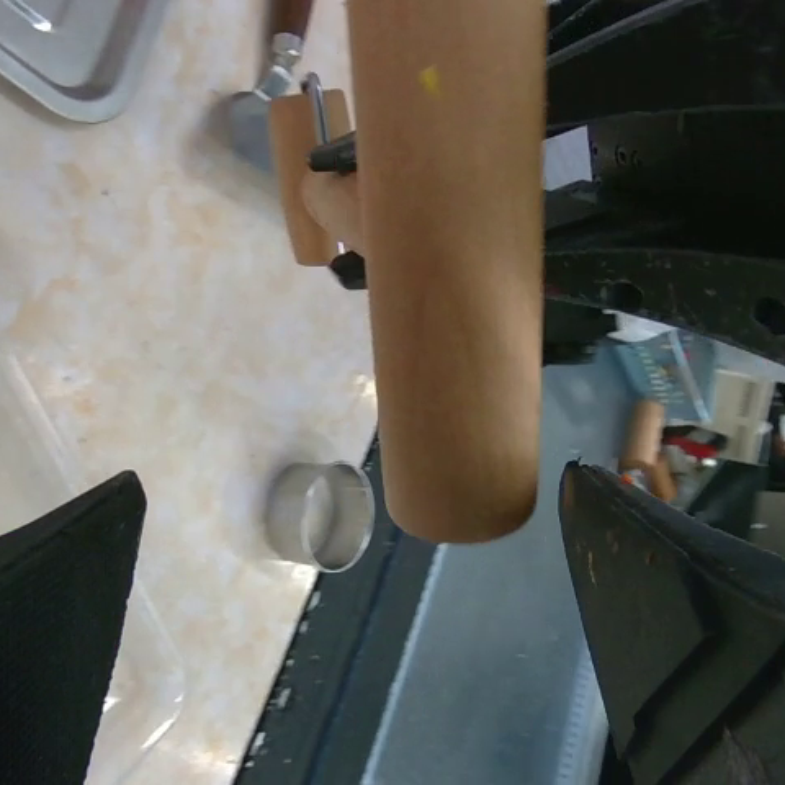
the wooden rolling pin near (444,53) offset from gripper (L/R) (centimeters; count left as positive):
-1.2
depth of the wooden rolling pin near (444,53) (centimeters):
10.4
